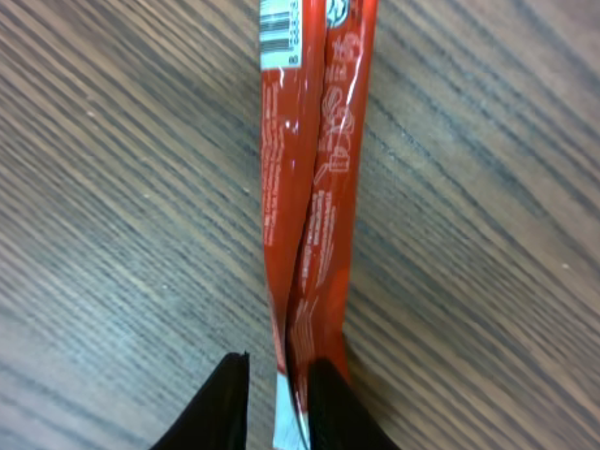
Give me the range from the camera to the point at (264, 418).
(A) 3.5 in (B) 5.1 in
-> B
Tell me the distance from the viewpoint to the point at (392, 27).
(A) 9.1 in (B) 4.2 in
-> B
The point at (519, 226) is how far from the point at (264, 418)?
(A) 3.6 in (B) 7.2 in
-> A
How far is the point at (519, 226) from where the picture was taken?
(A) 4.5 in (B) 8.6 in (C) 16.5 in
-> A
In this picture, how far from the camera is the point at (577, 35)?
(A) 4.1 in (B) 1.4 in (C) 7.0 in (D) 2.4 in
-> A
